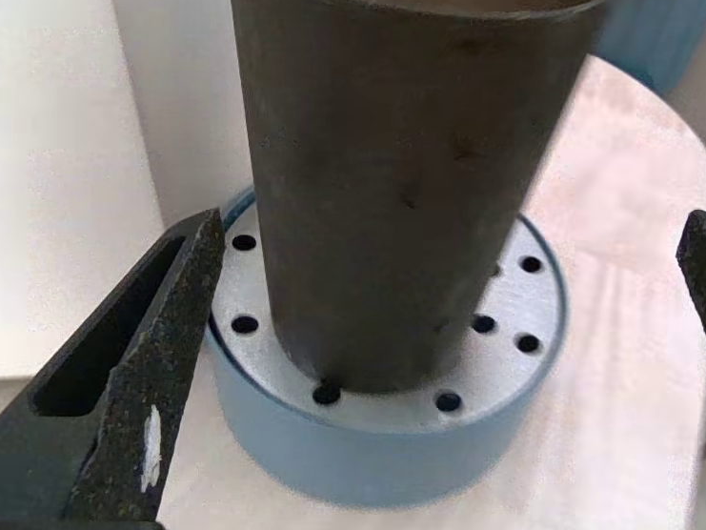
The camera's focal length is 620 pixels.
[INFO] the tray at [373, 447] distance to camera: 187 mm
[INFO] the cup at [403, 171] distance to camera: 126 mm
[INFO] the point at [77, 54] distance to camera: 155 mm
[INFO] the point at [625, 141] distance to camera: 356 mm
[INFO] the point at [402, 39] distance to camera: 105 mm
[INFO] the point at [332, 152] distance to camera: 128 mm
